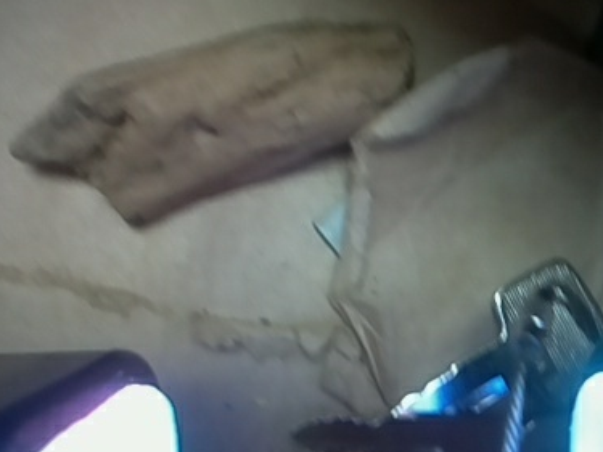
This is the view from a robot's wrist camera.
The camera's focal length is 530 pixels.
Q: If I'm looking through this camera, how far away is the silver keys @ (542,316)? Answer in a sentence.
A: The z-distance from the camera to the silver keys @ (542,316) is 0.097 metres.
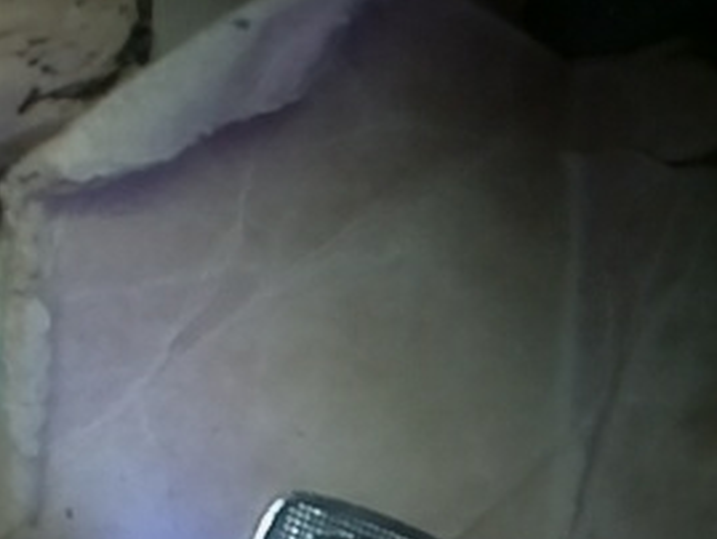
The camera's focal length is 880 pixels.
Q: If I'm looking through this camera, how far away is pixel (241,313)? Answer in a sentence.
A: The z-distance from the camera to pixel (241,313) is 0.074 metres.
